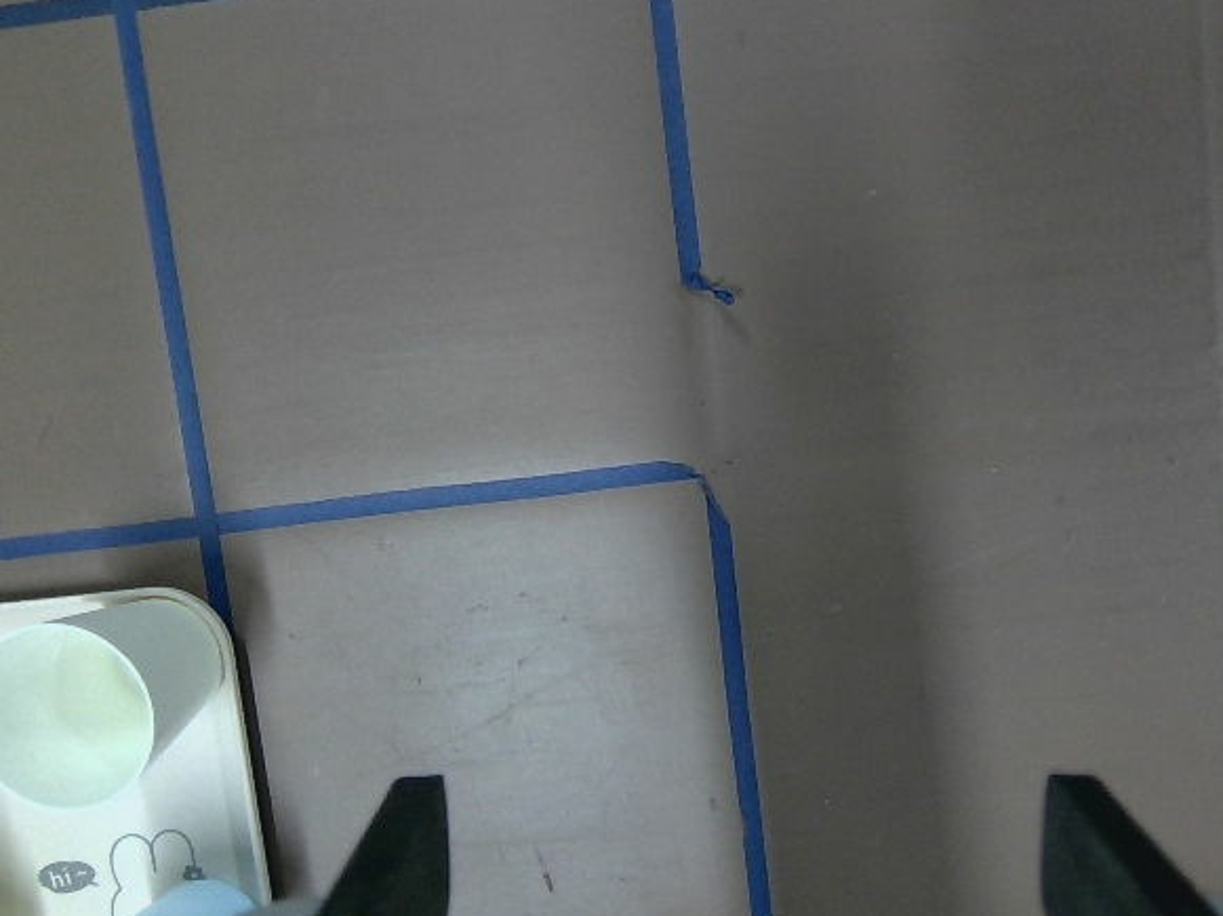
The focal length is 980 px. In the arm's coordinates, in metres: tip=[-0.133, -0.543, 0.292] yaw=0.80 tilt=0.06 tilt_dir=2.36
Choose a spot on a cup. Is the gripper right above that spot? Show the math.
Cup: pixel (99, 687)
Spot straight below the gripper: (710, 534)
Gap right in the image: about -0.293 m
Gap up in the image: about -0.069 m
Image right, in the arm's axes = (cos(yaw), sin(yaw)) = (cos(0.80), sin(0.80)) = (0.697, 0.717)
Image up, in the arm's axes = (-sin(yaw), cos(yaw)) = (-0.717, 0.697)
Move = gap right * image right + gap up * image up = -0.293 * (0.697, 0.717) + (-0.069) * (-0.717, 0.697) = (-0.155, -0.258) m
Target = tip + move = (-0.133, -0.543) + (-0.155, -0.258) = (-0.288, -0.801) m
Distance to move = sqrt((-0.155)^2 + (-0.258)^2) = 0.301 m
Lined up (within 0.02 m)? 0.301 >= 0.02, so no
